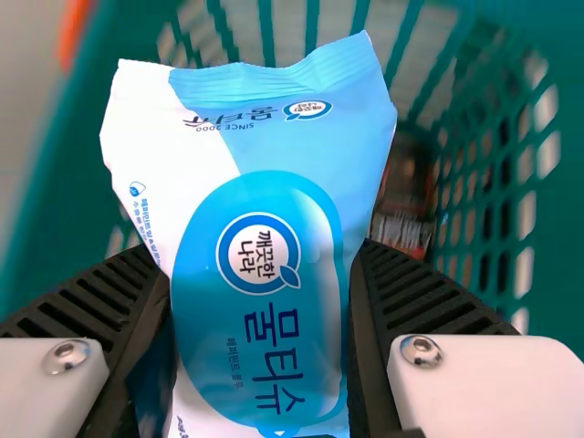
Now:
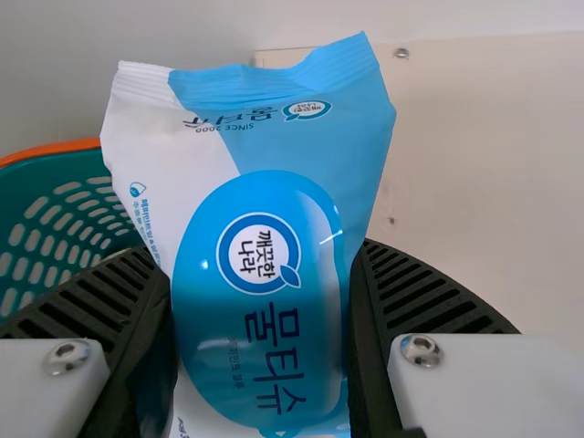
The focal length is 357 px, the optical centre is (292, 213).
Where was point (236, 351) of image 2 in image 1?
moved
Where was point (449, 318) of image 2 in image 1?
on the gripper
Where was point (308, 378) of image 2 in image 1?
moved
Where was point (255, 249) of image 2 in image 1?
moved
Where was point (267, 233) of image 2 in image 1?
moved
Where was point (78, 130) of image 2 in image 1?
out of view
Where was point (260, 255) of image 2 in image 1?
moved
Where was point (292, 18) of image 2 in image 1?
out of view
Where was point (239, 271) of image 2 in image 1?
moved
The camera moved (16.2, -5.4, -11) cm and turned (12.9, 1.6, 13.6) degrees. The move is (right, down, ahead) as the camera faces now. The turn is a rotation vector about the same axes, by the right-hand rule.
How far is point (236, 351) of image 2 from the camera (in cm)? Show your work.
Match in image 1: it moved, so can't triangulate
Estimated depth ≈ 9.3 cm
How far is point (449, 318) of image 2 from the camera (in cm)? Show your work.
Match in image 1: it moves with the camera, so can't triangulate
Estimated depth ≈ 8.3 cm
